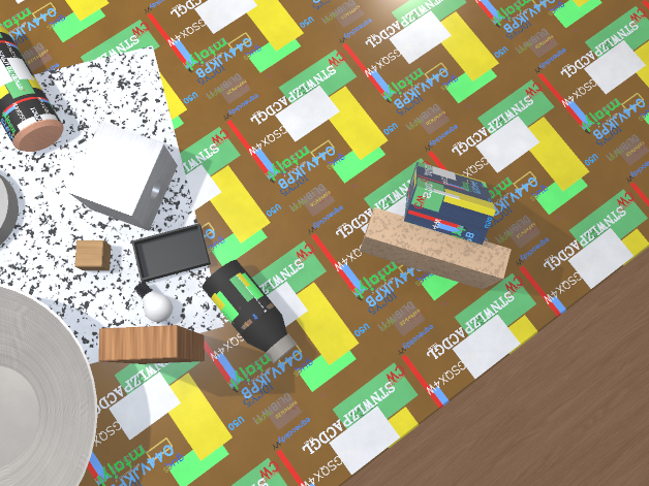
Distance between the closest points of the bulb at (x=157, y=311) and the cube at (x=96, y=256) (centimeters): 4
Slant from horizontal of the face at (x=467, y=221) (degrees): 32
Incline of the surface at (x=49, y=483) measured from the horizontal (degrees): 40
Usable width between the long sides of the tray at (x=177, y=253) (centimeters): 4
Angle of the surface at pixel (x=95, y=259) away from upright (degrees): 89
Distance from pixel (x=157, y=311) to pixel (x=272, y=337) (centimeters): 12
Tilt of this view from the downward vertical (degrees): 12
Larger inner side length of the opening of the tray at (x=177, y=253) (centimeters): 7
